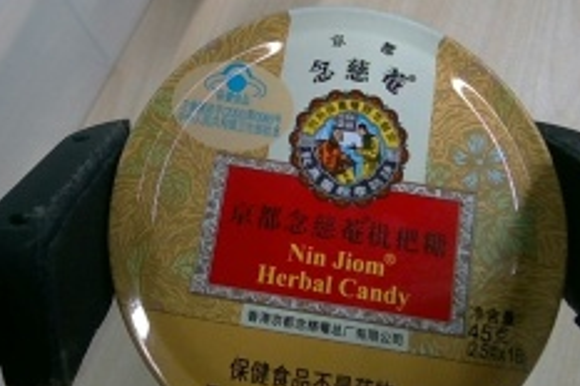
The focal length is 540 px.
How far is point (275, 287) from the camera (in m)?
0.076
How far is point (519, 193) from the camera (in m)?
0.078
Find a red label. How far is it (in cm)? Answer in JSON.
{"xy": [362, 257], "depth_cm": 7.7}
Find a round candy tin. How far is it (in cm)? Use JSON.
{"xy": [339, 212], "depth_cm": 7.8}
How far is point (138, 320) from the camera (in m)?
0.077
